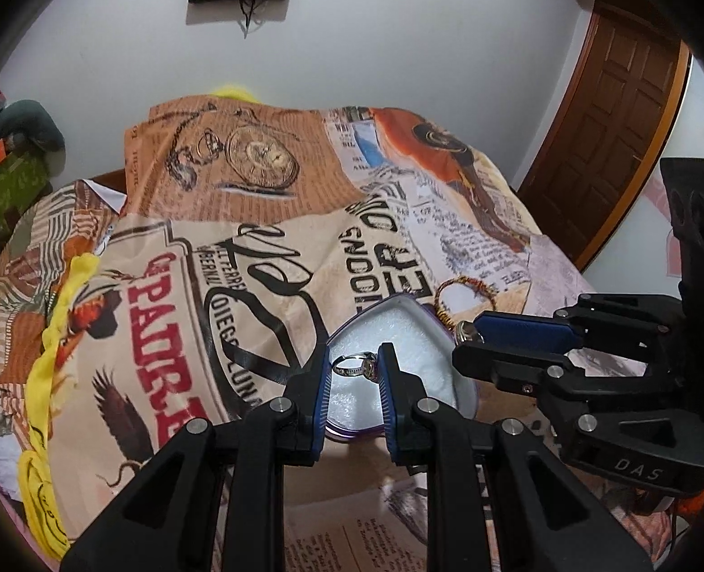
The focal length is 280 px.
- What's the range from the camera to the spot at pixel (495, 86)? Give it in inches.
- Close to 47 in.
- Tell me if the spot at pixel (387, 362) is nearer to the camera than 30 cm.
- yes
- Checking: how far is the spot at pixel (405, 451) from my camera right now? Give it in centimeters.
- Depth: 7 cm.
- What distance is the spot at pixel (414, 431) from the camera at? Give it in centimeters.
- The depth is 7 cm.
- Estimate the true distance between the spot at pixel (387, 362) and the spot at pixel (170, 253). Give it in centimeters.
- Roughly 29 cm in a straight line.
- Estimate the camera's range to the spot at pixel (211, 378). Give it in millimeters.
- Around 149 mm.
